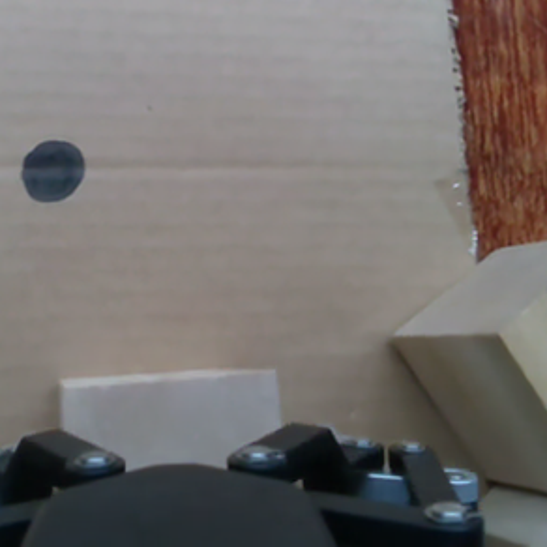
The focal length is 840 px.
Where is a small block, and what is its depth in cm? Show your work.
Position in the image: (182, 416)
Endpoints: (62, 422), (280, 418)
Size in pixels = √((280 - 62)² + (422 - 418)²) = 218 px
Actual size ≈ 5.9 cm
Distance = focal length × actual size / size in pixels = 840 × 5.9 / 218 = 22.7 cm
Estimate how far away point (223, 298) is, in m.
0.294
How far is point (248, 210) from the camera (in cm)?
30.2
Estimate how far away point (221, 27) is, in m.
0.312
